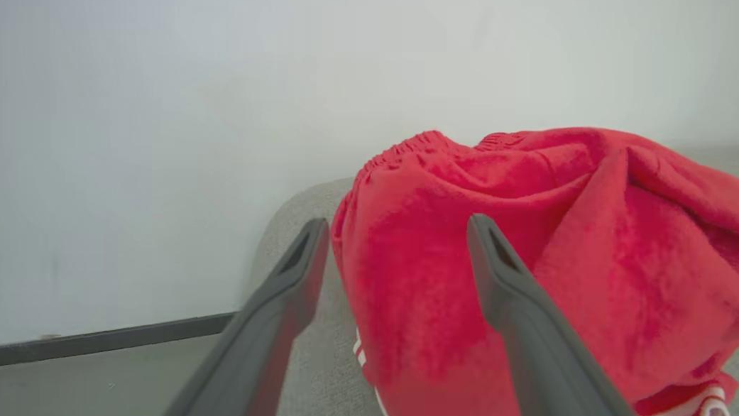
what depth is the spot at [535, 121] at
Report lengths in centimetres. 45.9 centimetres
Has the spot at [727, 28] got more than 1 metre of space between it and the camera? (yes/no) No
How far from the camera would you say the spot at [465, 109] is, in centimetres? 43.1 centimetres
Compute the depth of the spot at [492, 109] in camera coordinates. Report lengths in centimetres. 43.8 centimetres
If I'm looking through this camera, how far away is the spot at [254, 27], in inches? 13.1 inches
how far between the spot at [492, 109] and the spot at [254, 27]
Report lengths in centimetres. 28.5 centimetres
